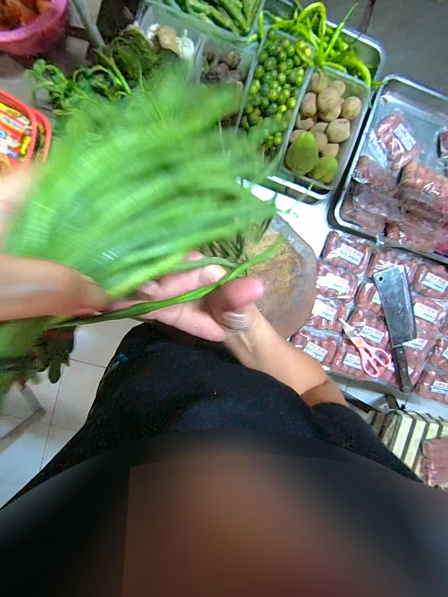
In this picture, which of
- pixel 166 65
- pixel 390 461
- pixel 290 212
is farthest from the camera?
pixel 290 212

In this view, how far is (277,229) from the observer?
612mm

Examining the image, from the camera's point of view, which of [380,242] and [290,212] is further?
[290,212]

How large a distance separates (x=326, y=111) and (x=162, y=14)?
422 mm

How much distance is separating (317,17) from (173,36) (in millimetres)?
344

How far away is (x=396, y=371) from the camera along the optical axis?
0.727m

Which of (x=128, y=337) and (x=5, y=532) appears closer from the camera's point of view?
(x=5, y=532)

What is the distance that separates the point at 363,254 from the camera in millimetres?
701

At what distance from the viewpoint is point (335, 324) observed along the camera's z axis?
0.716 meters

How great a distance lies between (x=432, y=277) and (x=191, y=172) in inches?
32.81

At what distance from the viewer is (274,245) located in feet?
2.026

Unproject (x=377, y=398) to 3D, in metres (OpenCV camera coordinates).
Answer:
(0.861, 0.561, 1.409)

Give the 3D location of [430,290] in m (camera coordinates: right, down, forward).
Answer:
(0.594, -0.022, 0.725)

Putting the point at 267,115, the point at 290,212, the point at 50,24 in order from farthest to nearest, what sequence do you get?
the point at 290,212 → the point at 267,115 → the point at 50,24

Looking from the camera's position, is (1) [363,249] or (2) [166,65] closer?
(2) [166,65]

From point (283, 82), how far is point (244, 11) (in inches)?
7.27

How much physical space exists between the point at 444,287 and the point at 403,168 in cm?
35.3

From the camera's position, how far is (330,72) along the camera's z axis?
0.614 metres

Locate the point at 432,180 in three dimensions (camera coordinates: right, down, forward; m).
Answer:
(0.550, -0.310, 0.664)

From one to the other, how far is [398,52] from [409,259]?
1057mm

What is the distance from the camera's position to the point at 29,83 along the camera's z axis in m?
0.412

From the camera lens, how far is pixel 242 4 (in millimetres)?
581

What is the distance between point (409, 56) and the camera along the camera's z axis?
1065 millimetres
